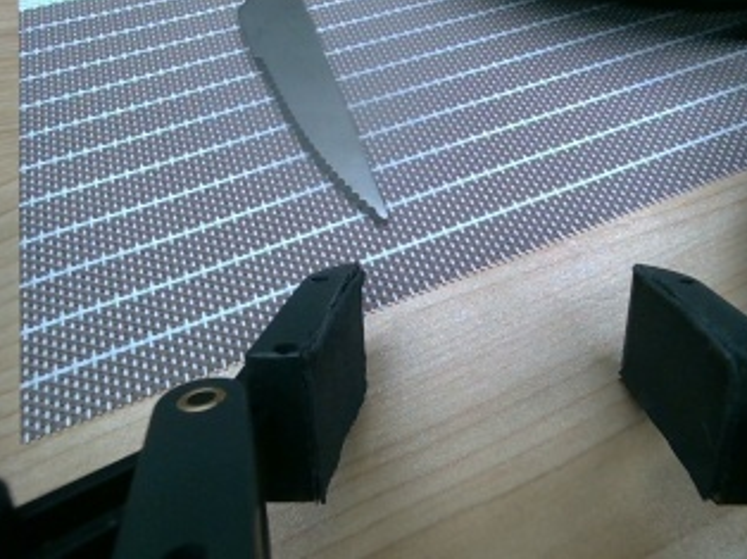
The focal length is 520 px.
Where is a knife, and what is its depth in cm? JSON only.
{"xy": [308, 96], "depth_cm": 14.7}
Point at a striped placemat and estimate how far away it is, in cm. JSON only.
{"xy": [155, 227], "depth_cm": 12.5}
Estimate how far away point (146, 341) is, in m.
0.110
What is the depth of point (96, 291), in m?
0.116
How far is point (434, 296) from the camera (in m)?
0.116
